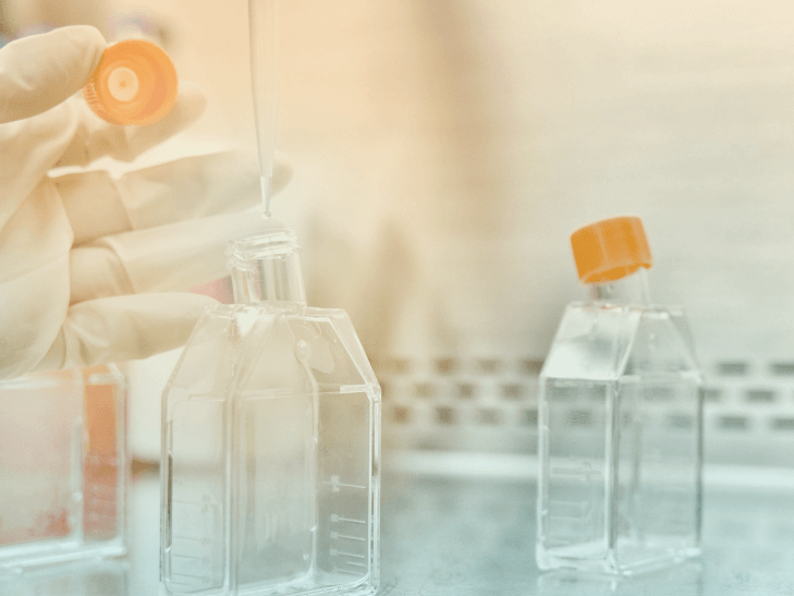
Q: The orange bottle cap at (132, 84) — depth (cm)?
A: Roughly 32.0 centimeters
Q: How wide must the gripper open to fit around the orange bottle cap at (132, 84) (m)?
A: Roughly 0.022 meters
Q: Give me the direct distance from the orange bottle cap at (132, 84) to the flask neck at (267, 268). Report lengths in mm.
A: Roughly 63 millimeters
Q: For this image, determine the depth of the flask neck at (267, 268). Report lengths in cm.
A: Roughly 29.9 centimeters
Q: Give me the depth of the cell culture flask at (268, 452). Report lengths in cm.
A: Roughly 28.6 centimeters
